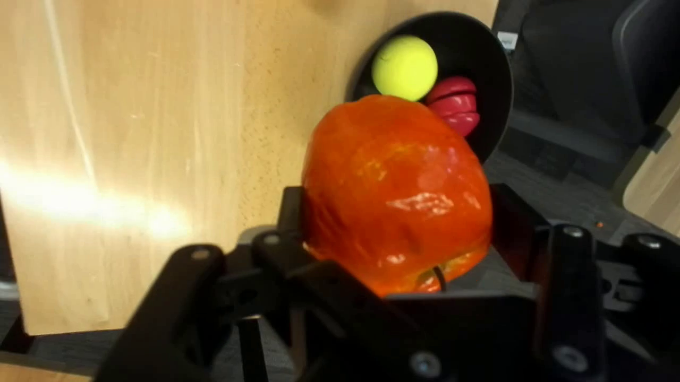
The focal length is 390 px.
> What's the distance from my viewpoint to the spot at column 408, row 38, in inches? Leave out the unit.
13.6
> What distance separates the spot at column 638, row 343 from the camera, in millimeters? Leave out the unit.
110
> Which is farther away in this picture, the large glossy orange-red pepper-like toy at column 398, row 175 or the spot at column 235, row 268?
large glossy orange-red pepper-like toy at column 398, row 175
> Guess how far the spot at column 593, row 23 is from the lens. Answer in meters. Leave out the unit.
1.098
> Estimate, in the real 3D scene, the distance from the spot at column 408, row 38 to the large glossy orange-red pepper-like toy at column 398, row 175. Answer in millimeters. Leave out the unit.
253
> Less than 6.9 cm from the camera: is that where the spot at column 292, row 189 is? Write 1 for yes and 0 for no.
0
